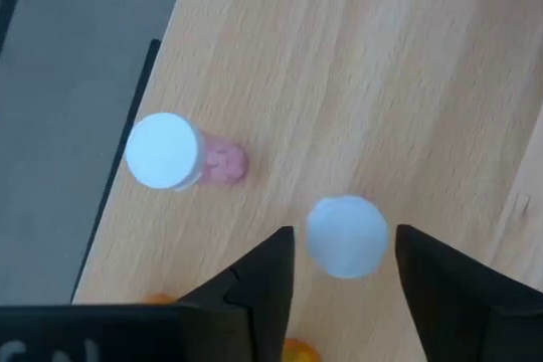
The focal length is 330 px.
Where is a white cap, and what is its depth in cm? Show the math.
Location: (346, 221)
Edges: (347, 195), (347, 278)
Apparent span = 278 − 195 = 83 px
Physical span ≈ 2.6 cm
Depth = focal length × physical span ÷ apparent span = 330 × 2.6 ÷ 83 = 10.3 cm
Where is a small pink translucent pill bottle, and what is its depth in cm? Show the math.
Location: (178, 157)
Edges: (170, 188), (199, 130)
Apparent span = √((199 − 170)² + (188 − 130)²) = 65 px
Physical span ≈ 2.2 cm
Depth = focal length × physical span ÷ apparent span = 330 × 2.2 ÷ 65 = 11.2 cm
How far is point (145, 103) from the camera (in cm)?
17.5
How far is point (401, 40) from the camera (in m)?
0.16
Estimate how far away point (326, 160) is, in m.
0.17
